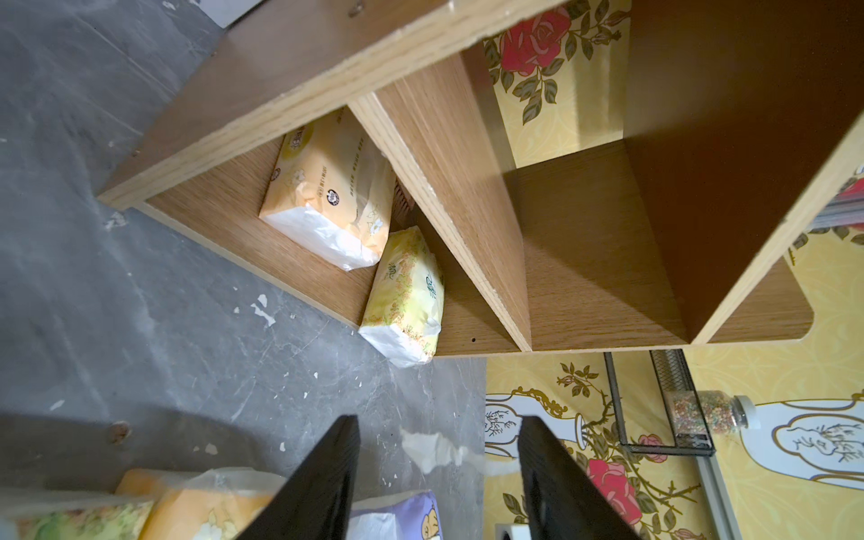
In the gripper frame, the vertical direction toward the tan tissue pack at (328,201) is up.
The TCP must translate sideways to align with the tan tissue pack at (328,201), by 0.077m left.
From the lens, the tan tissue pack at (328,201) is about 0.220m away.
